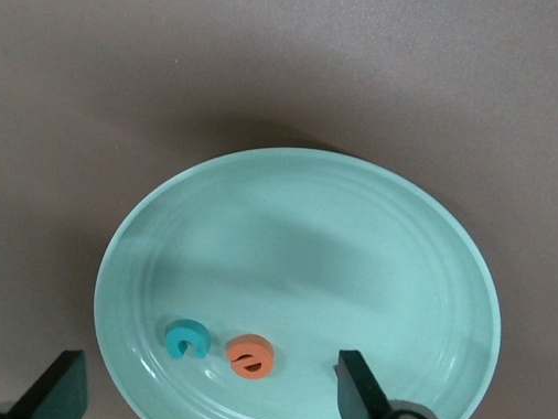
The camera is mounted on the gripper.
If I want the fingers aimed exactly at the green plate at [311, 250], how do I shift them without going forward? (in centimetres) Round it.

right 5 centimeters, up 3 centimeters

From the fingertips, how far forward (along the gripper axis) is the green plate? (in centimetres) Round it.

6 centimeters

